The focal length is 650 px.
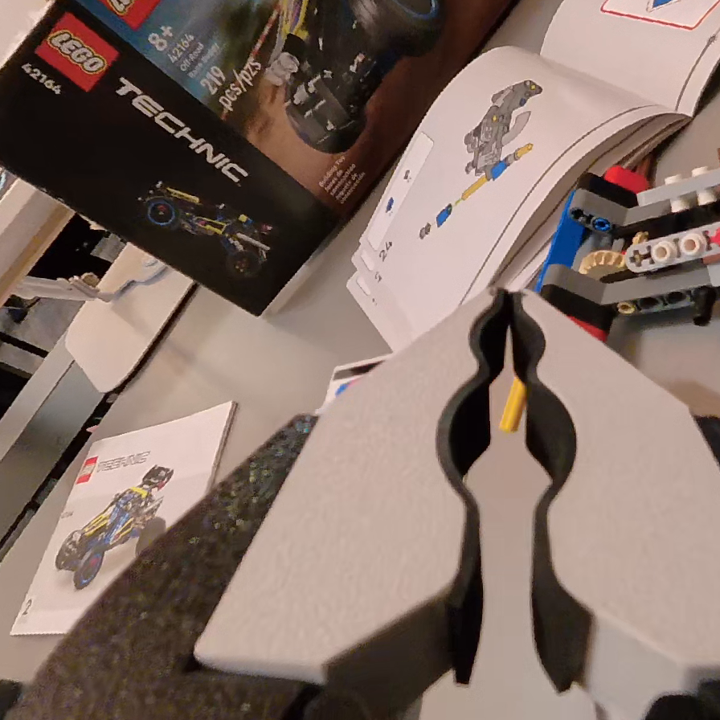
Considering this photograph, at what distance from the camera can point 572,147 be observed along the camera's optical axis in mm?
209

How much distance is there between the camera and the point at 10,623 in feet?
1.300

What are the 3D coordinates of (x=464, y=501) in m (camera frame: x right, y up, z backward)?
(0.014, -0.018, -0.082)

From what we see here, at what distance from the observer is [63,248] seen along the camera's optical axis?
1.511m

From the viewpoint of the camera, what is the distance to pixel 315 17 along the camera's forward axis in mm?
298

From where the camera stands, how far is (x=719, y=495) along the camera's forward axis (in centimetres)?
7.4

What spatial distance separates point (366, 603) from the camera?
71 mm

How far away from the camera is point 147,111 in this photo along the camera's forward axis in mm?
295

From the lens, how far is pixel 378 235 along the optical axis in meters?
0.302

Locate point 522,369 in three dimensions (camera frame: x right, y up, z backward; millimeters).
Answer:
(33, -2, -124)

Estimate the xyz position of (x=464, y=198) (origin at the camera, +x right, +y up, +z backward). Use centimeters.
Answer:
(4.3, 6.2, -24.8)

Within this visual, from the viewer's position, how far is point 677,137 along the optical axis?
20.5 cm
